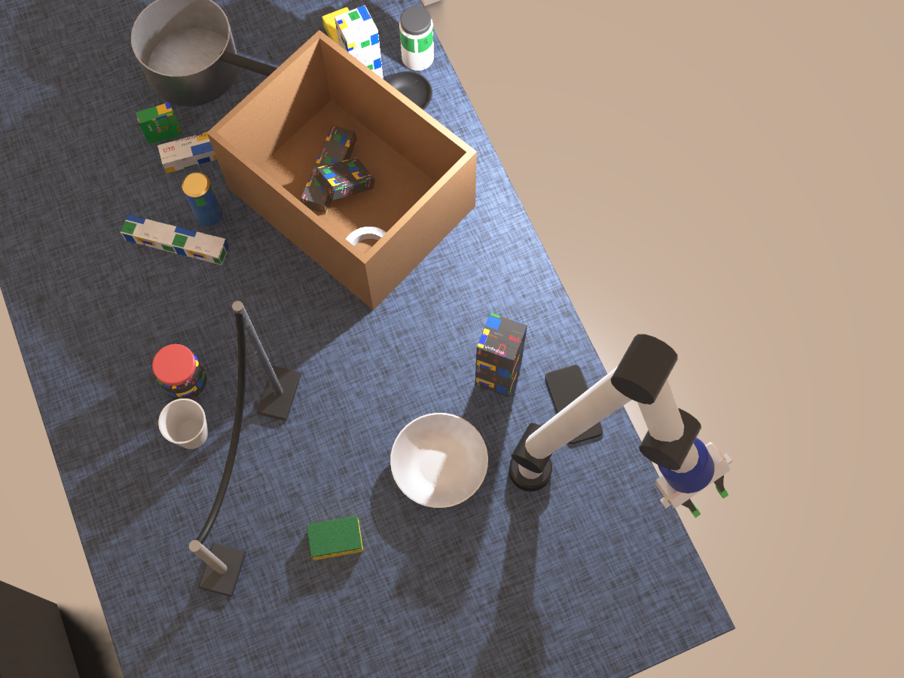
The depth of the box near (499, 354) is 1.99 metres.
In this image, the depth of the sponge near (334, 538) is roughly 2.05 metres.
The cup near (184, 423) lies at roughly 2.16 metres from the camera.
A string stretched from the box near (499, 354) to the cup near (184, 423) would measure 0.62 metres.
In this image, the depth of the spot at pixel (508, 377) is roughly 2.07 metres.
Measured from the camera, the farther of the spot at pixel (862, 501) and the spot at pixel (569, 312) is the spot at pixel (862, 501).
As the crow flies, the sponge near (334, 538) to the spot at pixel (132, 96) is 1.04 metres.
